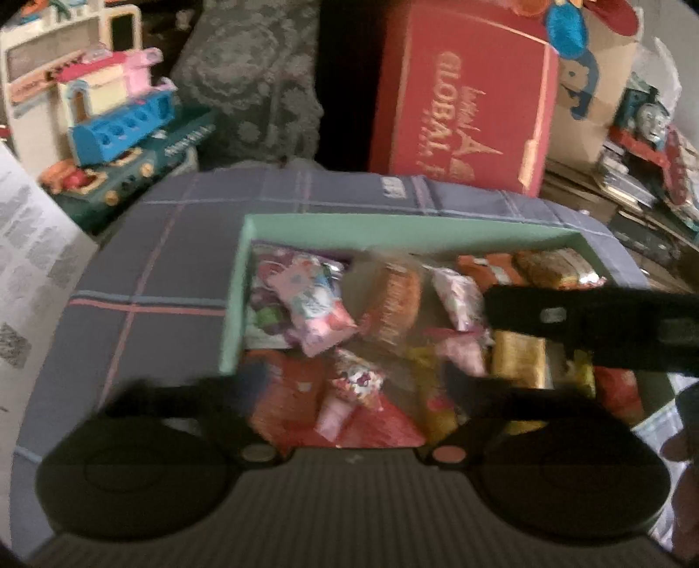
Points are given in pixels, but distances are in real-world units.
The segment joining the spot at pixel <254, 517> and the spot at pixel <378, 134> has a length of 58.5 centimeters.
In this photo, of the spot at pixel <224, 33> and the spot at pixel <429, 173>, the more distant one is the spot at pixel <224, 33>.
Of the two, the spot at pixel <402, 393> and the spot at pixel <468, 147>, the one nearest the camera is the spot at pixel <402, 393>.
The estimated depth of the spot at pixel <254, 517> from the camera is 4.1 centimeters.
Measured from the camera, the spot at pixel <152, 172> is 56.0 centimeters away.
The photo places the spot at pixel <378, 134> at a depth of 54.0 centimeters.
